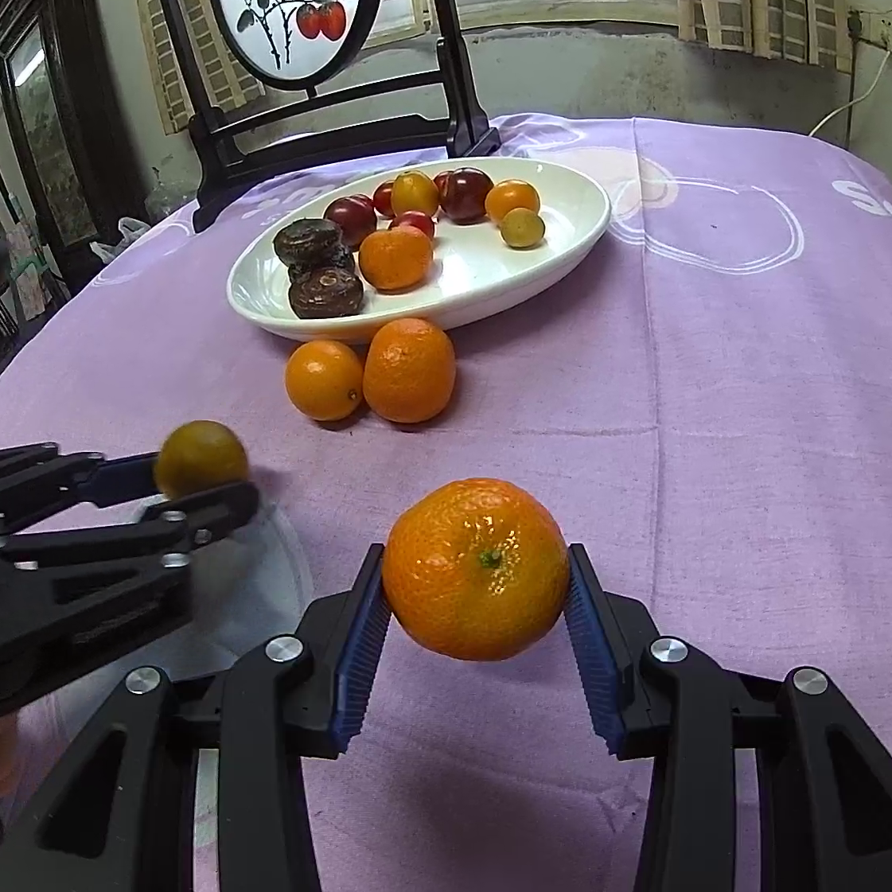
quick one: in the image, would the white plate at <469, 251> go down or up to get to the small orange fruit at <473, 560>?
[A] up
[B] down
[B]
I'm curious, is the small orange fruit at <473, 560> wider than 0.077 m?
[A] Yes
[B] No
[B]
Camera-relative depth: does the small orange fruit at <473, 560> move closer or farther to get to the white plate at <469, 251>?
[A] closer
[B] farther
[B]
